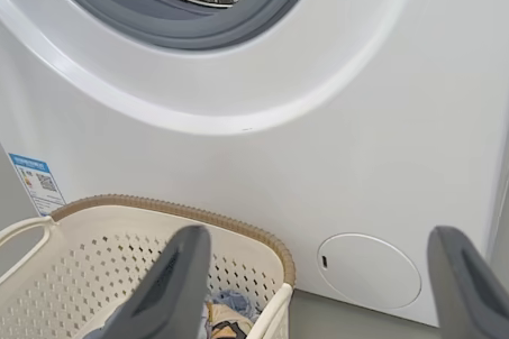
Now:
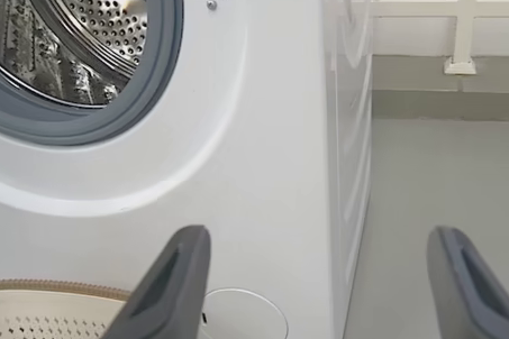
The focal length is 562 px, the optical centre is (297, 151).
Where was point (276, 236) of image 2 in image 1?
[430, 179]
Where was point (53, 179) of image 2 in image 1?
[171, 87]
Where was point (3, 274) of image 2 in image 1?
[116, 186]
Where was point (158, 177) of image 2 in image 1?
[291, 95]
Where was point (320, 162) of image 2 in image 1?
[507, 91]
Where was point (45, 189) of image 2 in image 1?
[162, 98]
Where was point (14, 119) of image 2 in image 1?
[131, 15]
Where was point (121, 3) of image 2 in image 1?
out of view
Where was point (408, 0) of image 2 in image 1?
out of view
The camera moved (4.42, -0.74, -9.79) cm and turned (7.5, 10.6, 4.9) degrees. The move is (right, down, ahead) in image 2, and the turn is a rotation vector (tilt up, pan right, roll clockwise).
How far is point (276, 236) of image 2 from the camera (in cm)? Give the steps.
Match in image 1: (430, 179)
Lens distortion: small
With the camera's turn undone = (430, 179) rotated by (-7.5, -10.6, -4.9) degrees = (330, 245)
Parallax in x = 330 - 276 = 54 px
Pixels from centre = 330 - 297 = 33 px
Depth = (focal length * move right - pixels from centre * move ahead) / parallax = (562 * 4.42 - 33 * (-9.79)) / 54 = (2484.04 - (-323.07)) / 54 = 2807.11 / 54 = 52.0 cm
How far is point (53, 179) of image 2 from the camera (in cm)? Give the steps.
Match in image 1: (171, 87)
Lens distortion: small
With the camera's turn undone = (171, 87) rotated by (-7.5, -10.6, -4.9) degrees = (54, 176)
Parallax in y = 176 - 179 = -3 px, too small to triangulate
Depth ~ 57.6 cm
